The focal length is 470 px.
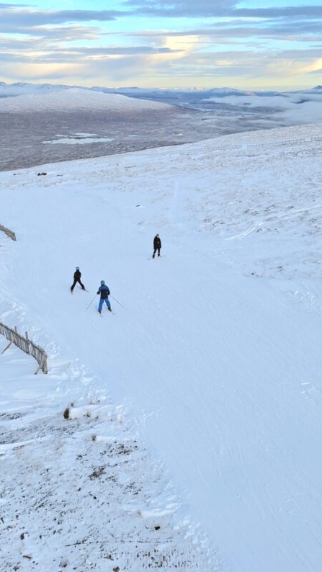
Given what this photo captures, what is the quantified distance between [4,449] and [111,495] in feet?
8.62

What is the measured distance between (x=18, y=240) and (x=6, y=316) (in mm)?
10058

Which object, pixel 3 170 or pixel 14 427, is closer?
pixel 14 427

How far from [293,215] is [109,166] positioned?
26194 millimetres

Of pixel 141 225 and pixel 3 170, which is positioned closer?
pixel 141 225

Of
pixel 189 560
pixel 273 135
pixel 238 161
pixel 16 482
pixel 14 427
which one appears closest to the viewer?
pixel 189 560

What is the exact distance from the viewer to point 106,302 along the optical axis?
15.9 m

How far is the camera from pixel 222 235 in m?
24.1

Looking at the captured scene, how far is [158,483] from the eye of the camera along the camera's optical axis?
8.58m

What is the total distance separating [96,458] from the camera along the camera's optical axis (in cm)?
927

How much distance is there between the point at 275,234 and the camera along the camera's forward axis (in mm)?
23258

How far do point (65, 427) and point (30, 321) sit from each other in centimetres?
638

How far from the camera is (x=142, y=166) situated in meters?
45.6

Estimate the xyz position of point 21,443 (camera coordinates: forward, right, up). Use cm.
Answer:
(974, -288, -324)

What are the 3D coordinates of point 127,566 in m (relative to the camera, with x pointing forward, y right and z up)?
(7.10, -0.50, -4.21)

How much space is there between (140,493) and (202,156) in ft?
143

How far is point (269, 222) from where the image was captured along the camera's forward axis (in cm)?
2506

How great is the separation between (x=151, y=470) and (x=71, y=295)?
1015 centimetres

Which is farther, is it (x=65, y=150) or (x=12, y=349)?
(x=65, y=150)

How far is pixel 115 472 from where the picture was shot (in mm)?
8885

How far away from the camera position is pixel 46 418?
10.6 meters

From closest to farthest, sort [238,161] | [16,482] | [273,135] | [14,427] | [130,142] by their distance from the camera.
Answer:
[16,482] → [14,427] → [238,161] → [273,135] → [130,142]

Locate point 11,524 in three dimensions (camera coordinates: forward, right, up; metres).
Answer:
(7.79, -2.46, -3.94)
